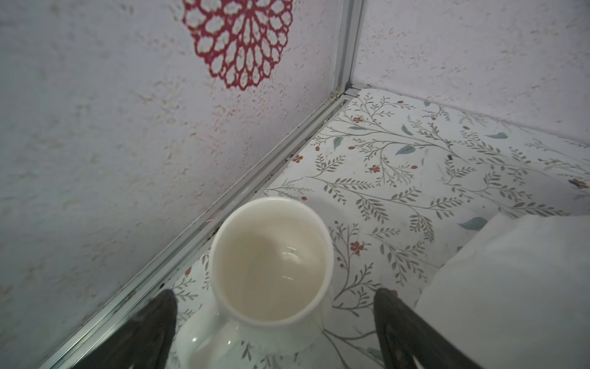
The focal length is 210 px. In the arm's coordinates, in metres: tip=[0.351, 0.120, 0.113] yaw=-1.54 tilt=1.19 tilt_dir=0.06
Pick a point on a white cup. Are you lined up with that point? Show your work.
White cup: pixel (271, 259)
Spot straight below the gripper: (285, 310)
Gap right in the picture ≈ -0.019 m
Gap up in the picture ≈ 0.058 m
Picture right, in the arm's axes = (cos(yaw), sin(yaw)) = (cos(-1.54), sin(-1.54)) = (0.031, -1.000)
Picture up, in the arm's axes = (-sin(yaw), cos(yaw)) = (1.000, 0.031)
Move = gap right × picture right + gap up × picture up = -0.019 × (0.031, -1.000) + 0.058 × (1.000, 0.031) = (0.057, 0.021) m
Target = tip + move = (0.351, 0.120) + (0.057, 0.021) = (0.408, 0.141) m
Distance to move = √(0.057² + 0.021²) = 0.061 m
Lined up (within 0.02 m)? 0.061 ≥ 0.02, so no
